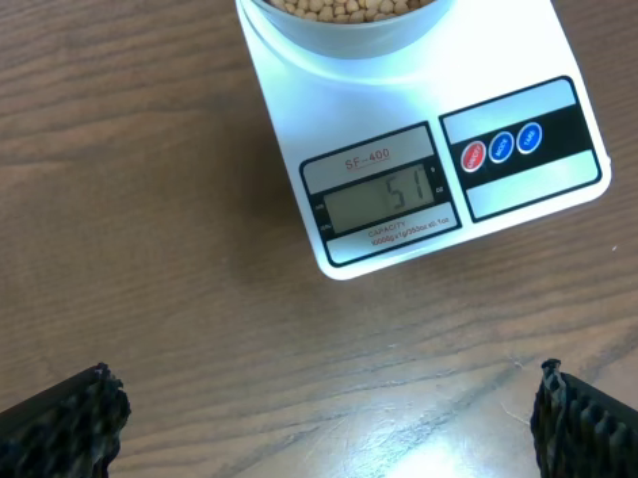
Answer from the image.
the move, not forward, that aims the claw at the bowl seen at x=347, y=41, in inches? right 0.3, up 2.7
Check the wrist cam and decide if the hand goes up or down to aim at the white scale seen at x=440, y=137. up
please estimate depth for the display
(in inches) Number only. 8.5
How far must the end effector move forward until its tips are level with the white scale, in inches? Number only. 5.8
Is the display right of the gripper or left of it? right
